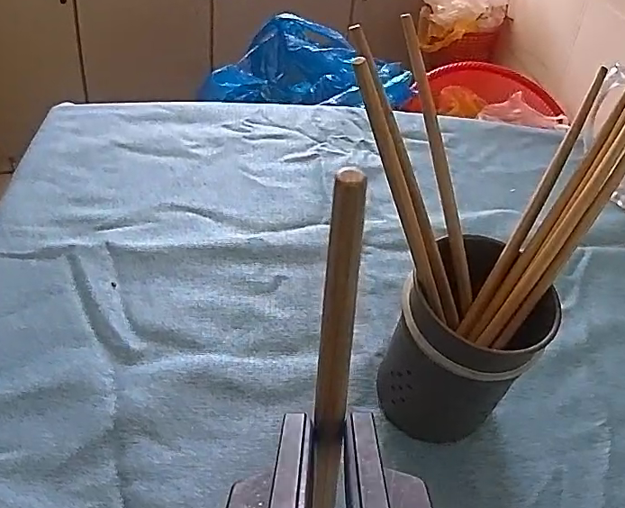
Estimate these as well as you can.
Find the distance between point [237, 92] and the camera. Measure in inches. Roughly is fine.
Approx. 32 in.

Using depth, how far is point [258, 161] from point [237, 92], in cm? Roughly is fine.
Approx. 37 cm.

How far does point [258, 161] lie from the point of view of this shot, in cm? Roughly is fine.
Approx. 50 cm.

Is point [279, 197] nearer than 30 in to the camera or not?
Yes.

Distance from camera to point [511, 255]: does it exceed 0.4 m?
No.

